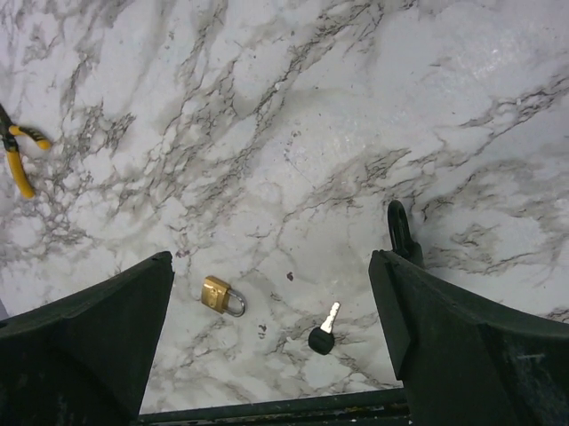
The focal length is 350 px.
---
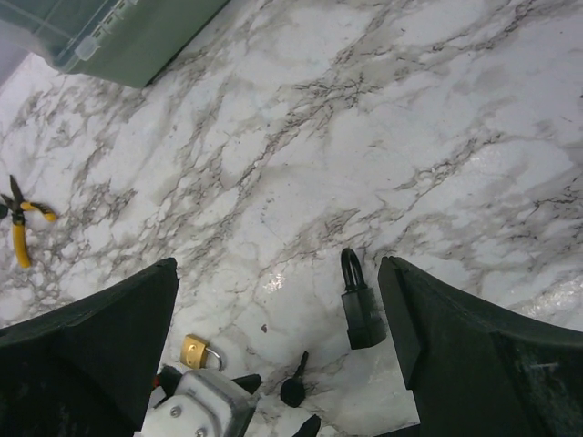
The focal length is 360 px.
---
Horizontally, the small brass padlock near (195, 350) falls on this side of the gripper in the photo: left
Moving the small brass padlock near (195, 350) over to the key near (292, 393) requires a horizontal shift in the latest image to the right.
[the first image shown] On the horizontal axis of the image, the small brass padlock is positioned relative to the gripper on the left.
